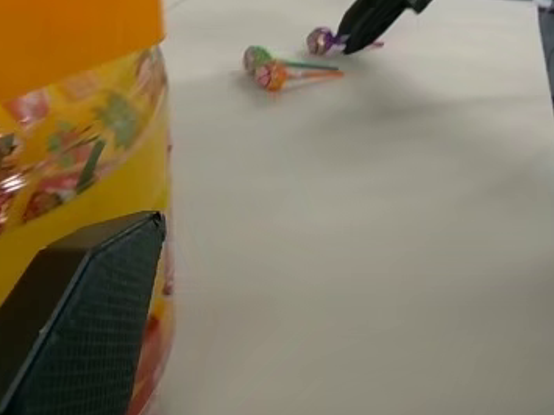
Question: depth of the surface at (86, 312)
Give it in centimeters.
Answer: The range from the camera to the surface at (86, 312) is 7.4 centimeters.

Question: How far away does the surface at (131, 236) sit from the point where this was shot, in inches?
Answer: Measured from the camera, the surface at (131, 236) is 3.6 inches away.

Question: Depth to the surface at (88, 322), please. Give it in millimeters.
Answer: From the lens, the surface at (88, 322) is about 74 millimeters away.

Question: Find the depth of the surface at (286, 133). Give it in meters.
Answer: The camera is separated from the surface at (286, 133) by 0.457 meters.

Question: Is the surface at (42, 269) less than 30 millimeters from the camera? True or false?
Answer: false

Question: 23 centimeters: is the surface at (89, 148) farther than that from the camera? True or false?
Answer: false

